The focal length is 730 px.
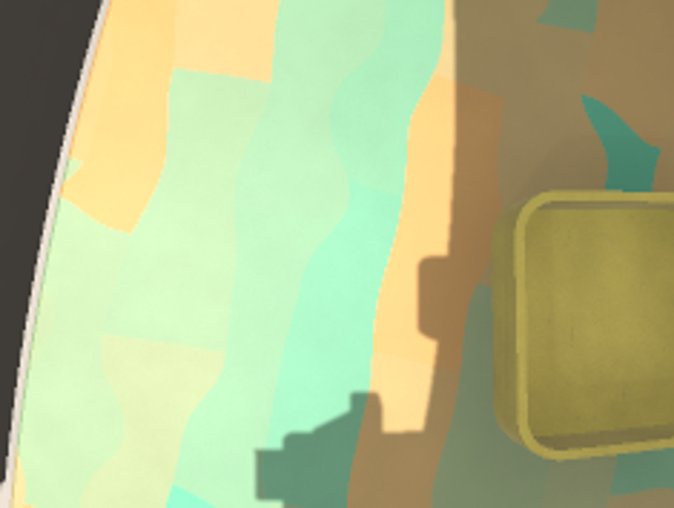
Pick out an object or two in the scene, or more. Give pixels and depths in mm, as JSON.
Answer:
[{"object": "tray", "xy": [615, 322], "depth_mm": 308}]

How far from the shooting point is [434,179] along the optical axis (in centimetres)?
30.8

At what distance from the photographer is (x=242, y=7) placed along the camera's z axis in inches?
12.06

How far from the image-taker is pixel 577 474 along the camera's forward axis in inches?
12.06

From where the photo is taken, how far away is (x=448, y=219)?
0.308m

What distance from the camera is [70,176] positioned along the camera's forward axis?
11.69 inches
